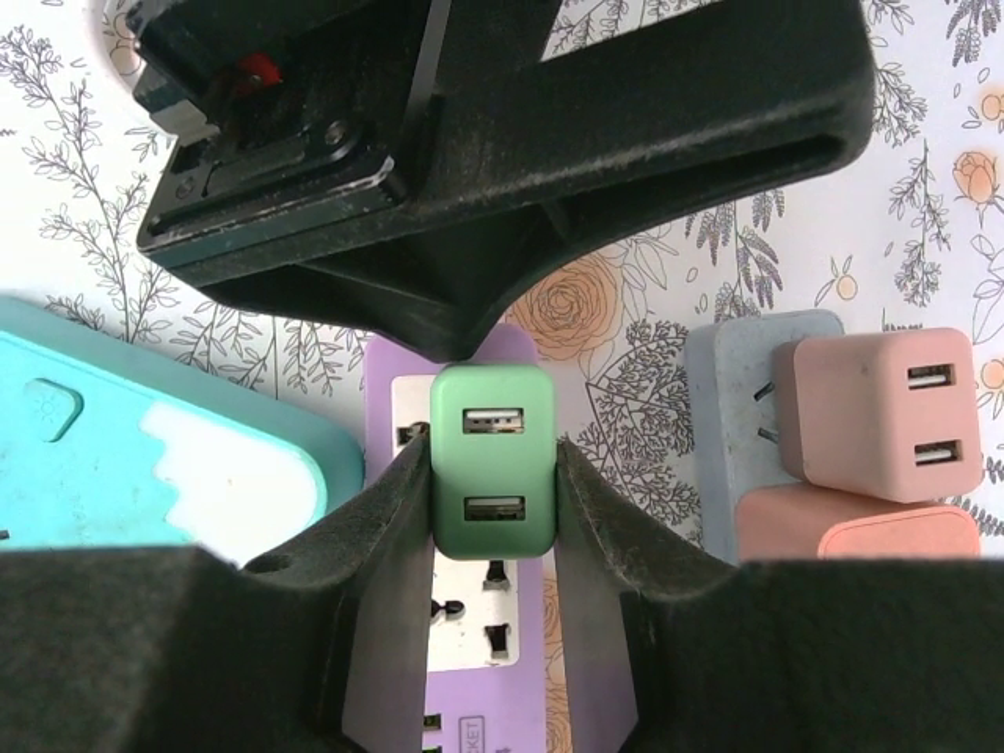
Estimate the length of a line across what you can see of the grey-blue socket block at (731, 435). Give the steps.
Actual span: about 7.6 cm
Edges: (701, 529), (772, 314)
Span in the image = sqrt((772 - 701)^2 + (529 - 314)^2) = 226 px
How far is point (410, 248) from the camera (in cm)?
11.4
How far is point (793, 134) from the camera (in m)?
0.061
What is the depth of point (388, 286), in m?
0.112
